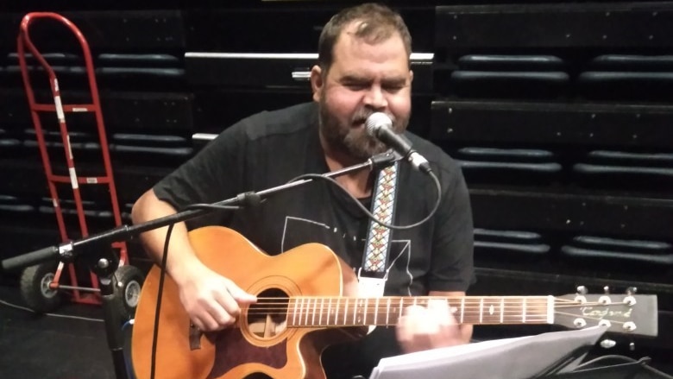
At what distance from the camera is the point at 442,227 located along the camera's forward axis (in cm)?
141

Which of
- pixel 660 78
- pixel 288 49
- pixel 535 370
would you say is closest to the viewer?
pixel 535 370

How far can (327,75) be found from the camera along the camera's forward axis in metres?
1.37

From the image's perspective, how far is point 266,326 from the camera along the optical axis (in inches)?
51.6

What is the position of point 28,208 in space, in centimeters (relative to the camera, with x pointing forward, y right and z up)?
(275, -140, -9)

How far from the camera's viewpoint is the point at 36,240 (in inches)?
108

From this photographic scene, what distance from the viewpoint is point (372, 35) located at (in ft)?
4.24

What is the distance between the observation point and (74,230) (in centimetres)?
274

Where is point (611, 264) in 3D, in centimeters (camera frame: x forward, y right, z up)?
(209, 95, -26)

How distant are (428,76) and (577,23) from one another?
492 millimetres

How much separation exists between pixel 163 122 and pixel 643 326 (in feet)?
6.31

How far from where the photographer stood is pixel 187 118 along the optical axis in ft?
7.82

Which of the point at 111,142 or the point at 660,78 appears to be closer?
the point at 660,78

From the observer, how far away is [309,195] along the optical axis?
1.42 m

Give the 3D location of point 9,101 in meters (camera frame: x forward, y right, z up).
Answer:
(2.59, -1.40, 0.38)

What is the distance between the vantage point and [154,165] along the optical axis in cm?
255

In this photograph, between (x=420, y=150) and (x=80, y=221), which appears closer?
(x=420, y=150)

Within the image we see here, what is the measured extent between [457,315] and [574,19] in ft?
3.86

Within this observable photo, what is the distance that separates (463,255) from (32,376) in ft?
5.56

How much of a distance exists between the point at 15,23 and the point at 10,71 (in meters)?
0.21

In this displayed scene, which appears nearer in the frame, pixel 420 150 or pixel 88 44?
pixel 420 150

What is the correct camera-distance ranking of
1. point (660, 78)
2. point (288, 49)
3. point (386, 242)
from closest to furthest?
point (386, 242) < point (660, 78) < point (288, 49)

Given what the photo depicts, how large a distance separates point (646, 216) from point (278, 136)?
4.14 ft
